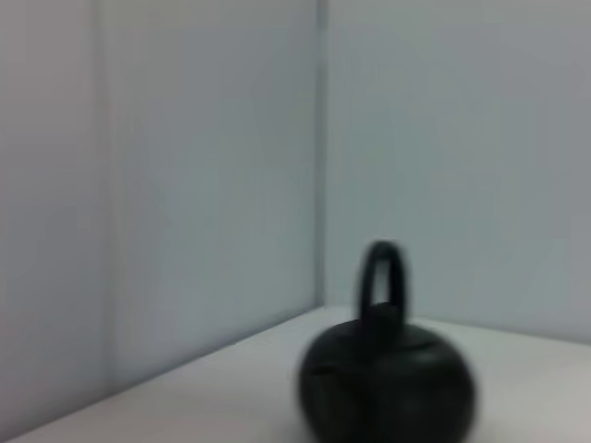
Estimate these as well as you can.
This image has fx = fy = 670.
- Tell me how far into the scene the pot @ 388,390 sits, measured from the camera. Use meters.
- 0.444 meters
- Tell me how far into the scene the spot at 192,25 sits, measured from the camera. Use meters.
- 0.649 meters
- Tell me how far into the scene the spot at 484,19 sits, measured from the camera. Use meters.
- 0.785 meters
- Tell me how far into the scene the spot at 65,188 sits, measured from the camera. Use meters.
- 0.536 meters
- Tell me how far into the scene the spot at 242,114 sits, measured from the camera. Use meters.
- 0.731 meters
- Tell me how far into the scene the spot at 551,262 sits, measured from the camera. Use meters.
- 0.790 meters
